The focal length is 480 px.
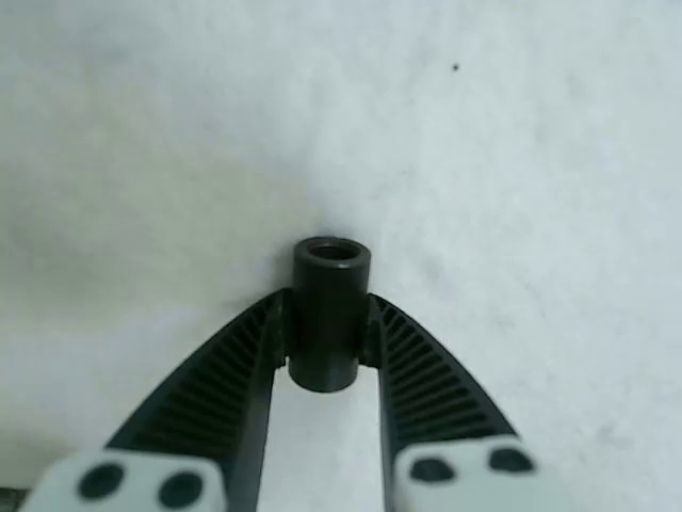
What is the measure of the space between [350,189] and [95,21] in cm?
7.7

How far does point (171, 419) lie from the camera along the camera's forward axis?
3.55 inches

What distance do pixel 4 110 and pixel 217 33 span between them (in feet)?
0.198

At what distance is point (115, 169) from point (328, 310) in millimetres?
71

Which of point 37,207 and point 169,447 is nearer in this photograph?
point 169,447

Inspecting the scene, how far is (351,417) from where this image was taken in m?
0.176

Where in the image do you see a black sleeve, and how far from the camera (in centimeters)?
(330, 286), 12.4 centimeters

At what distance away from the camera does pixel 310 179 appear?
0.139 metres

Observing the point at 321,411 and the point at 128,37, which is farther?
the point at 321,411

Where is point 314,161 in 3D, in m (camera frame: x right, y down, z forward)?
(-0.011, -0.027, 0.136)

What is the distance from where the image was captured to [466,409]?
0.095 meters

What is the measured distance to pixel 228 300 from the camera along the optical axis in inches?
6.01

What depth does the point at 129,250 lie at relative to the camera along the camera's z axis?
144 mm

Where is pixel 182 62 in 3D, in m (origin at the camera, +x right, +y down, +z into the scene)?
(-0.044, -0.050, 0.124)

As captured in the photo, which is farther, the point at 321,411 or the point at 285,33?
the point at 321,411

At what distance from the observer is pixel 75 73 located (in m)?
0.124

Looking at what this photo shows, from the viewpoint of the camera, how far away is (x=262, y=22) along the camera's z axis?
121mm

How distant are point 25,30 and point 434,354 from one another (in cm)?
12.8
